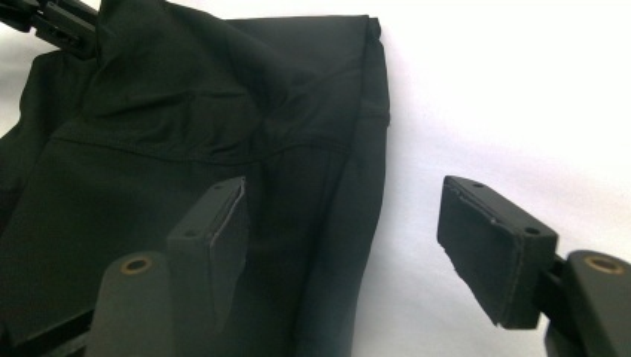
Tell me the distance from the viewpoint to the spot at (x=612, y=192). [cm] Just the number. 15.2
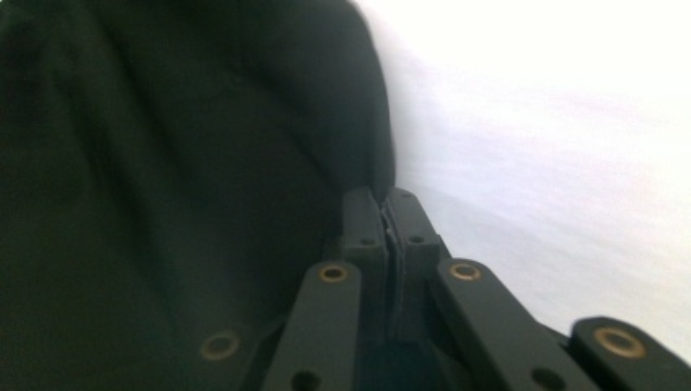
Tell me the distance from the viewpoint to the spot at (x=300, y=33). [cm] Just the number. 17.0
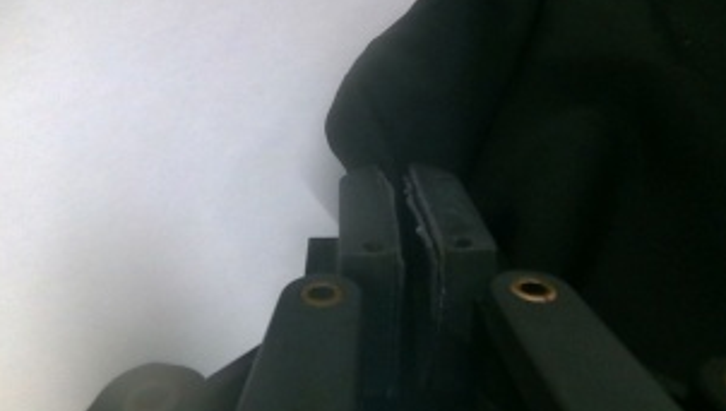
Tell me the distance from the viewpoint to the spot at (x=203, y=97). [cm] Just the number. 15.0
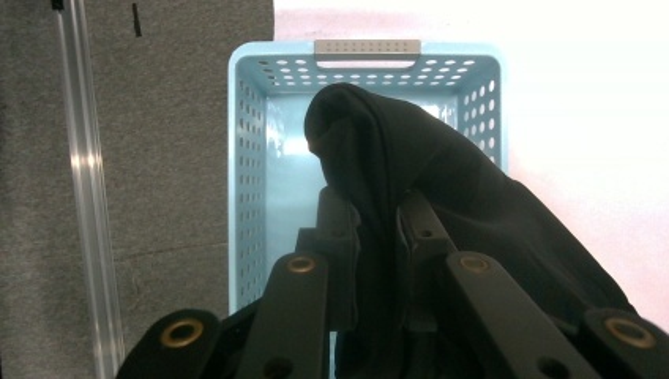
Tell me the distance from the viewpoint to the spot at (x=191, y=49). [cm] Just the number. 98.6
